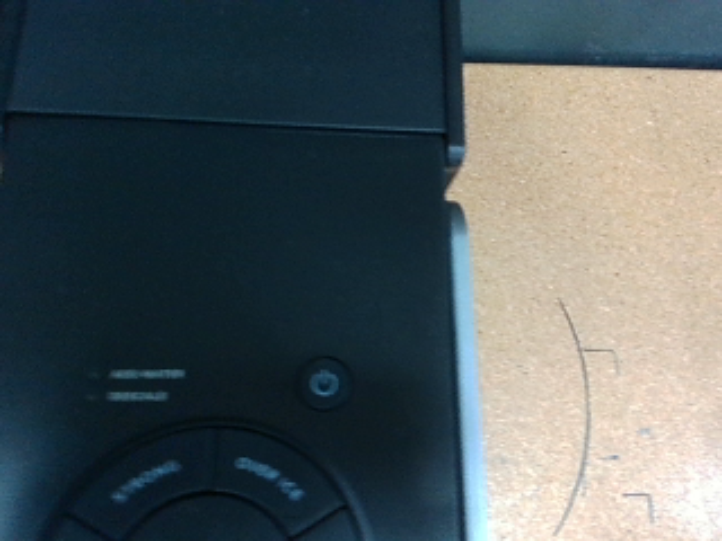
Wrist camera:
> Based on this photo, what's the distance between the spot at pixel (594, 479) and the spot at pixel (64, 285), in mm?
Close to 406 mm.
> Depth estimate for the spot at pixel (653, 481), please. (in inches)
It's about 18.7 in away.
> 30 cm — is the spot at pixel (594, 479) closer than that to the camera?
no
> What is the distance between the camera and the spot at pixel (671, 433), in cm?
Estimated at 48.5 cm.
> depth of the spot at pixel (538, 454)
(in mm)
Depth: 469 mm.
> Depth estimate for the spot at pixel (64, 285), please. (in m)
It's about 0.156 m away.
